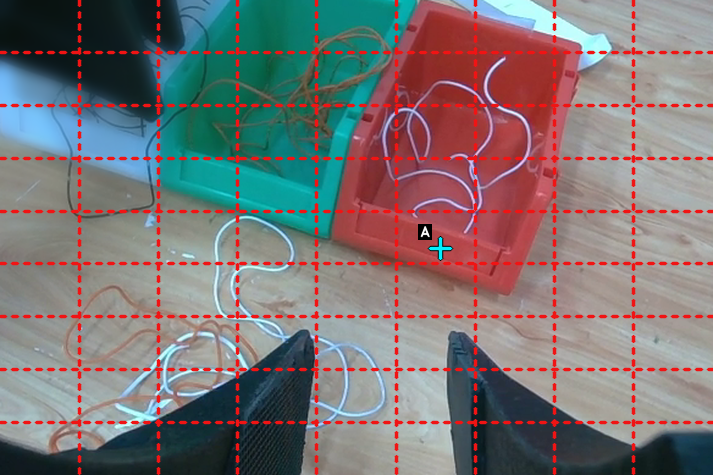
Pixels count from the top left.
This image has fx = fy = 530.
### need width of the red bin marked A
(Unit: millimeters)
about 121 mm

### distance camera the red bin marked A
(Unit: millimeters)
about 324 mm

